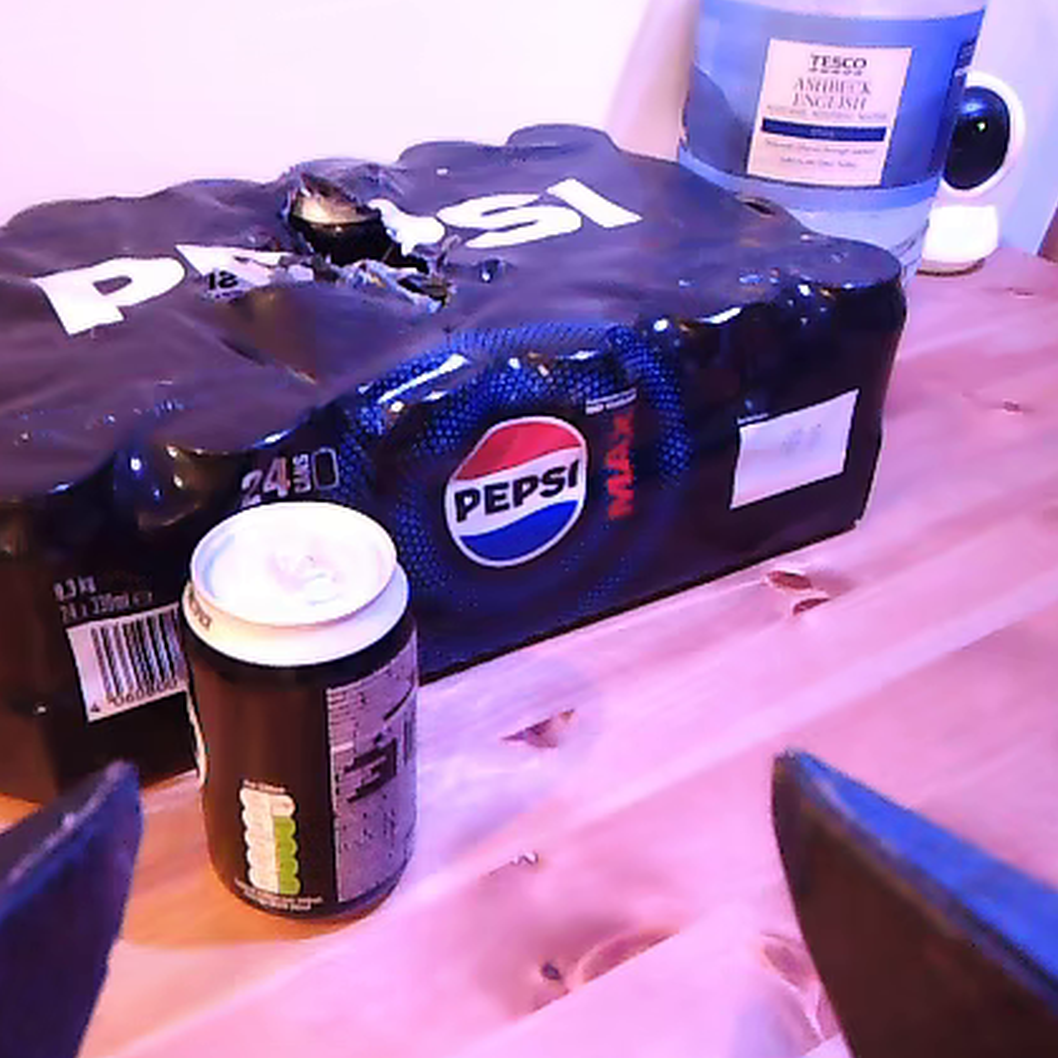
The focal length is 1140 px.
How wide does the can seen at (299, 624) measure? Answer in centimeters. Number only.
5.9

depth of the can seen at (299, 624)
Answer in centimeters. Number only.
28.1

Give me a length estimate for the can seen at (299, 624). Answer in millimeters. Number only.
121

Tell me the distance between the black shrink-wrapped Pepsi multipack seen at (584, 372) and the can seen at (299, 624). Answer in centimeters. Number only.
16.8

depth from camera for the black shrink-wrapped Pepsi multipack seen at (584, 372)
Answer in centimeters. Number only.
40.0

